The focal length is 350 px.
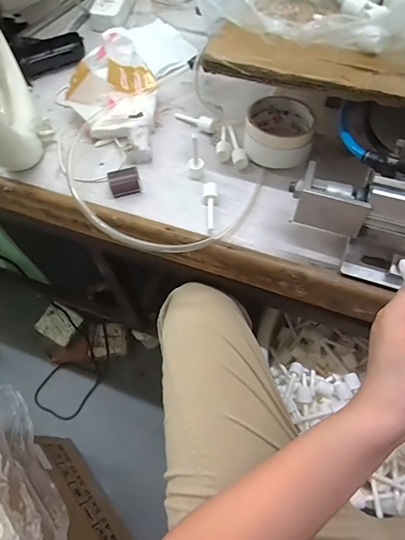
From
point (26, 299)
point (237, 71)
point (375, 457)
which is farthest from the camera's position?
point (26, 299)

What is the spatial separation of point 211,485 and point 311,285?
230 mm

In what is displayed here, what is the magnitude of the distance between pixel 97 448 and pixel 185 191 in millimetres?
822

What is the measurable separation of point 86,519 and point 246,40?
0.859m

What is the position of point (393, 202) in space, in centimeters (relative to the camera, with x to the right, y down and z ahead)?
(16.9, -6.0, 31.4)

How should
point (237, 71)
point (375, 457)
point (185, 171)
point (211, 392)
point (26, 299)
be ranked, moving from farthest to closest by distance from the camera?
point (26, 299)
point (185, 171)
point (211, 392)
point (237, 71)
point (375, 457)

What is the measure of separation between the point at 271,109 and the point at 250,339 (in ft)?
1.009

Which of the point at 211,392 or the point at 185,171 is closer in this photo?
the point at 211,392

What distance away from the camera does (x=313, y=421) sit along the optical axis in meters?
0.479

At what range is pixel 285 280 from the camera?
15.44 inches

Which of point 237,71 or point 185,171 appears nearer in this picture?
point 237,71

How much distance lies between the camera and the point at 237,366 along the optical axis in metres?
0.399

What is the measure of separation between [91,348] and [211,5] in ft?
2.968

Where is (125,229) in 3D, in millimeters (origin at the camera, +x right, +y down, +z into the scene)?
(-92, -48, 415)

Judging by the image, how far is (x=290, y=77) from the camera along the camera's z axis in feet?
1.081

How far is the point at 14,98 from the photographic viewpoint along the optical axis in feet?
1.536

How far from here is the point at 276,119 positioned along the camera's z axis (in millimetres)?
481

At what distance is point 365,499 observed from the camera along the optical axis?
448 mm

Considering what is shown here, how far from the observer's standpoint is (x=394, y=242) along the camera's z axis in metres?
0.332

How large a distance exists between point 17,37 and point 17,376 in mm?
927

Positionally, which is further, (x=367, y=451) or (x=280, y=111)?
(x=280, y=111)

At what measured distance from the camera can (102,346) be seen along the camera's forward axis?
1034 mm

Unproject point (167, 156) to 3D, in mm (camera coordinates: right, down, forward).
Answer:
(-47, -152, 467)
